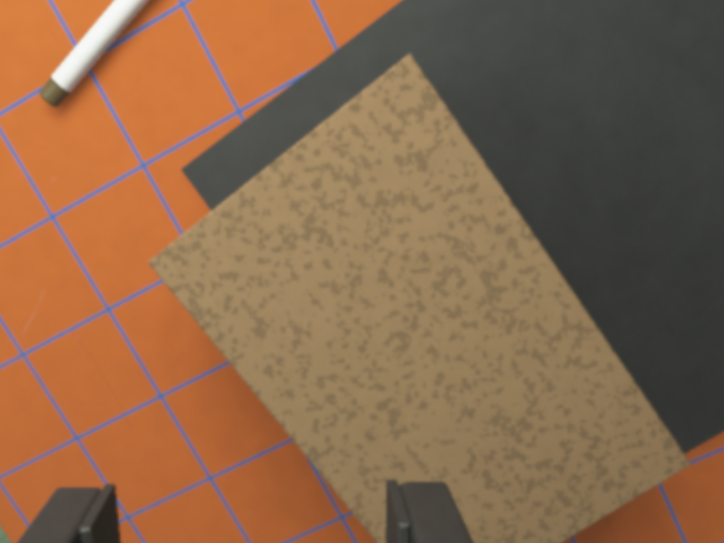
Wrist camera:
Input: Is the box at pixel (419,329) on the gripper's line, within 3 cm?
Output: No.
Input: Is the spot at pixel (257,200) on the gripper's line, within 3 cm?
Output: No.
Input: Is the spot at pixel (128,267) on the gripper's line, within 3 cm?
Output: No.
